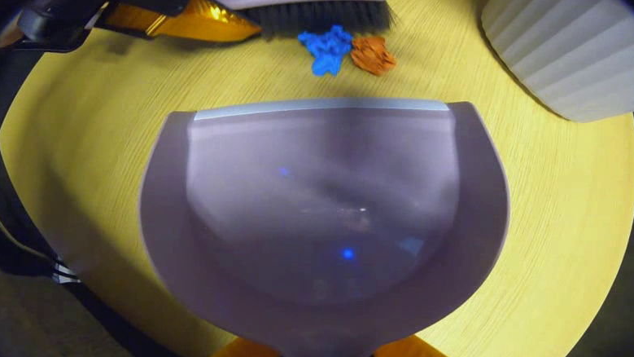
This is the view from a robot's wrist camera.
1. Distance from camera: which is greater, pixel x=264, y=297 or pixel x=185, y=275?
pixel x=264, y=297
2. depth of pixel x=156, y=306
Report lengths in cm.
17.3 cm
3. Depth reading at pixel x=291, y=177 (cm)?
16.4 cm
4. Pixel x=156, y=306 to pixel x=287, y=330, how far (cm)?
15.3 cm
